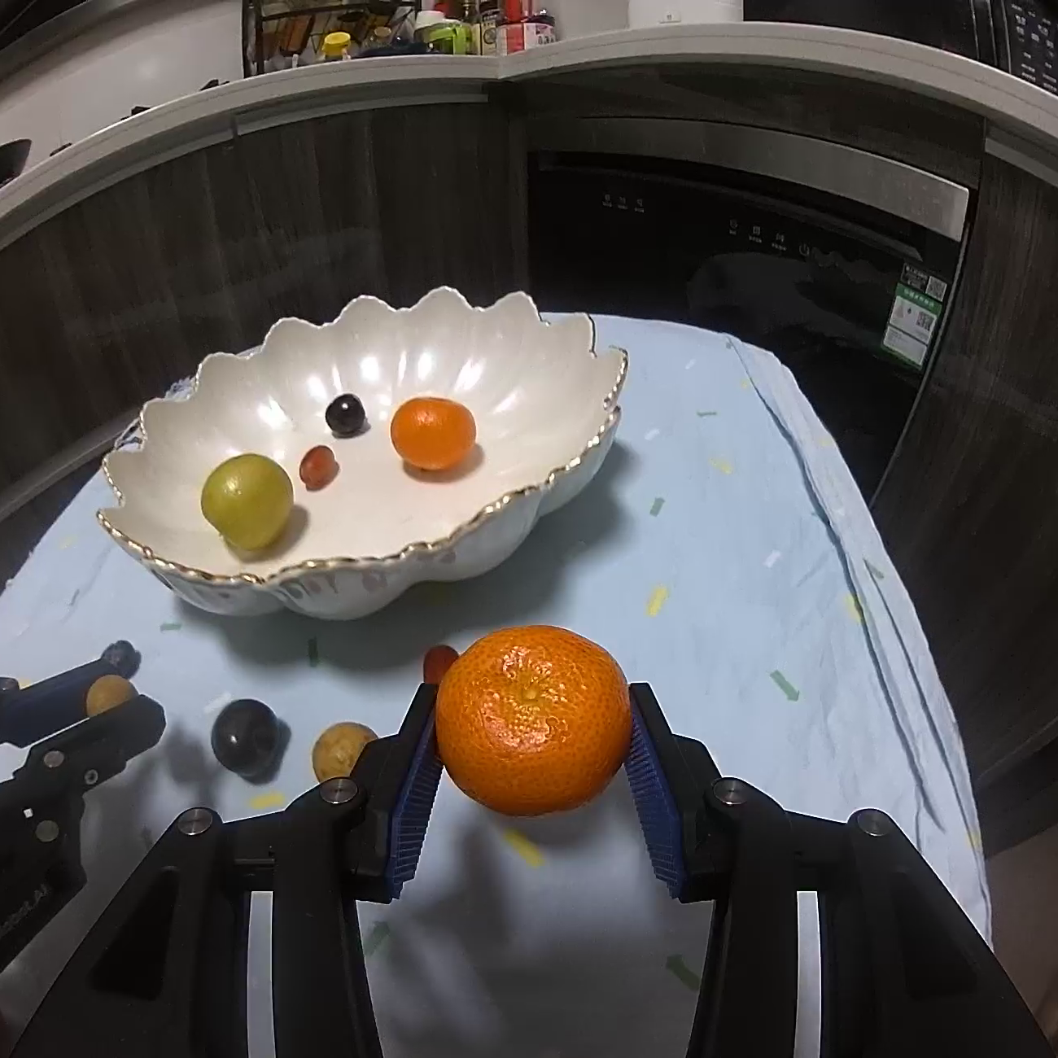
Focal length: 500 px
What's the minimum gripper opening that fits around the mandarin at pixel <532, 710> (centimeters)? About 4.0cm.
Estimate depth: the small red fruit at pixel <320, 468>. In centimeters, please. I'd estimate 25.6cm.
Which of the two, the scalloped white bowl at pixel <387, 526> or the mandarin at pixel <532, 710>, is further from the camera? The scalloped white bowl.
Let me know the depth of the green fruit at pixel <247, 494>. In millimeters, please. The green fruit at pixel <247, 494> sits about 202mm away.
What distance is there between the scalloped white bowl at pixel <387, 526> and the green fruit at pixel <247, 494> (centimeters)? Roughly 7.1cm.
